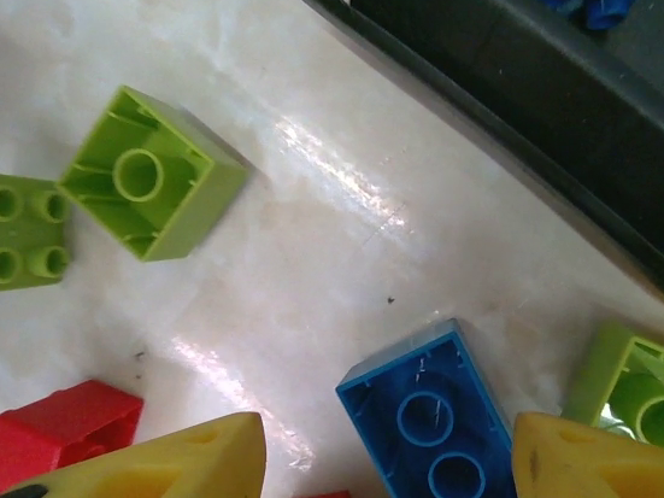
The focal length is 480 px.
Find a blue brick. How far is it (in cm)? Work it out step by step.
Location: (432, 435)
Opposite edges: (380, 475), (503, 413)
Size in pixels = √((503 − 380)² + (475 − 413)²) = 138 px
Actual size ≈ 3.2 cm
Depth = focal length × actual size ÷ size in pixels = 480 × 3.2 ÷ 138 = 11.1 cm
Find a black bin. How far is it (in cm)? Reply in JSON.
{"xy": [566, 119], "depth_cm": 8.8}
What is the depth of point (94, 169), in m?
0.122
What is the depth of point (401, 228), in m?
0.131
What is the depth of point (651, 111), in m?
0.080
